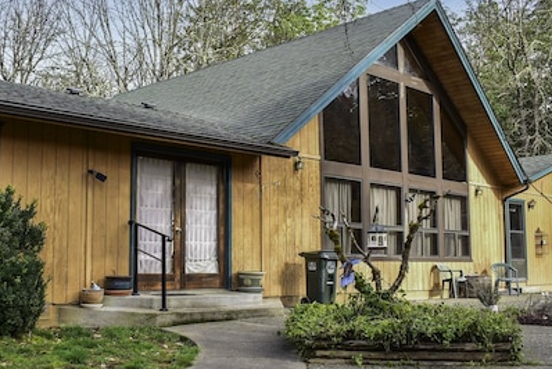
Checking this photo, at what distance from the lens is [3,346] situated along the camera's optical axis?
5732 mm

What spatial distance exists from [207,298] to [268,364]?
10.0 feet

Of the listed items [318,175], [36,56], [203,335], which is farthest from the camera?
[36,56]

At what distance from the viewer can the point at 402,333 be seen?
577 centimetres

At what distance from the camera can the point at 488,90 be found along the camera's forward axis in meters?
26.1

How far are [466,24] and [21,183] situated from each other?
2462cm

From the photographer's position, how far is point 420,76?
13.5m

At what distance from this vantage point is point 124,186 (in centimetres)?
854

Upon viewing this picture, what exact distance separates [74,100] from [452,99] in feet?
27.6

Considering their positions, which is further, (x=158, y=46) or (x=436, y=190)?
(x=158, y=46)

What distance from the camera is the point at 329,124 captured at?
37.4ft

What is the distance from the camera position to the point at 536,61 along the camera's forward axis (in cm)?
2622

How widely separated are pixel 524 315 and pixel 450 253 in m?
4.24

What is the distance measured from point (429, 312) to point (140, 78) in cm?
1943

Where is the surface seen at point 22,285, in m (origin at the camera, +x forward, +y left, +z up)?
(6.15, 2.57, -1.02)

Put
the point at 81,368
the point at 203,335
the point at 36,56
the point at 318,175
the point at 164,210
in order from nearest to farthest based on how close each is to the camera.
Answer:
1. the point at 81,368
2. the point at 203,335
3. the point at 164,210
4. the point at 318,175
5. the point at 36,56

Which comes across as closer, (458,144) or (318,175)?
(318,175)

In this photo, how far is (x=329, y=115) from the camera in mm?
11422

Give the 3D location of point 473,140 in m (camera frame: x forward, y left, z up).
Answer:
(14.65, -4.44, 0.98)

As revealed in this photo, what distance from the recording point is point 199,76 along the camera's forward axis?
1539cm

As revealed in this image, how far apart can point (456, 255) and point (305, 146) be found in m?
5.00

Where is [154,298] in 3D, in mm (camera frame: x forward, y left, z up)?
(8001, 1575, -1485)

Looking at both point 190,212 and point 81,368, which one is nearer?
point 81,368
